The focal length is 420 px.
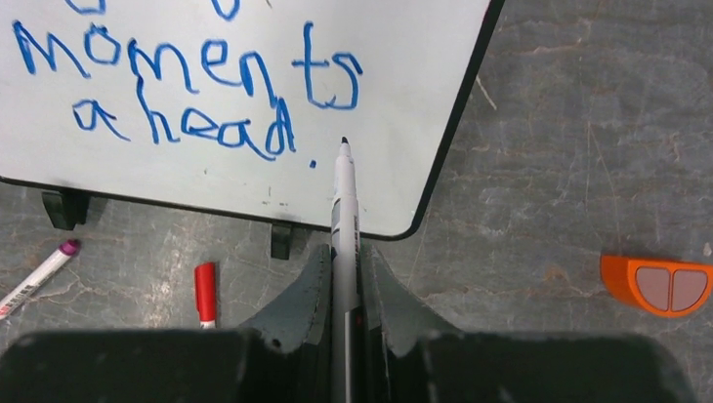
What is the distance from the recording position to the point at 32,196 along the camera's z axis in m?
0.30

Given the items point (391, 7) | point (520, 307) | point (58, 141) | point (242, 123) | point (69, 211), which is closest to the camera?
point (391, 7)

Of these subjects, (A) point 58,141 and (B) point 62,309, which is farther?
(B) point 62,309

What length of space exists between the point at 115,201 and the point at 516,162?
0.30 m

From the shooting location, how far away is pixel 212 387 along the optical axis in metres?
0.03

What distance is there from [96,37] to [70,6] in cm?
1.6

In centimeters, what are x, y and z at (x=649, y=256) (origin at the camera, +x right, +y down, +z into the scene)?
(22.7, 4.3, 32.5)

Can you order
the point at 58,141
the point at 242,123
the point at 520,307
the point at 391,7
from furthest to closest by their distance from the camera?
the point at 520,307 → the point at 58,141 → the point at 242,123 → the point at 391,7

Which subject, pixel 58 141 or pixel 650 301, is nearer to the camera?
pixel 58 141

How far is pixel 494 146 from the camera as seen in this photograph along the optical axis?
321mm

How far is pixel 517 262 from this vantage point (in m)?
0.32

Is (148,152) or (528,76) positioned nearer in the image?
(148,152)

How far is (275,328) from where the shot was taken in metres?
0.08

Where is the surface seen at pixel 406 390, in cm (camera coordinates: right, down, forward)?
(0.6, 2.2, 4.9)

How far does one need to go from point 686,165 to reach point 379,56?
28.4 cm

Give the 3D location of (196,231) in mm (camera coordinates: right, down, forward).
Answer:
(-118, 22, 309)

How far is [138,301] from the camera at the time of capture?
0.30m

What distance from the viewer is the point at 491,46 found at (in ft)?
1.06

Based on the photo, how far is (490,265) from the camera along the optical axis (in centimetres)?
31.8

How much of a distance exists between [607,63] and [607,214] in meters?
0.12

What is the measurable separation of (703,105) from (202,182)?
1.255ft

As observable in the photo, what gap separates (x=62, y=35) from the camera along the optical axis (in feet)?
0.67

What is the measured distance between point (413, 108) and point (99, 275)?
25.6 centimetres
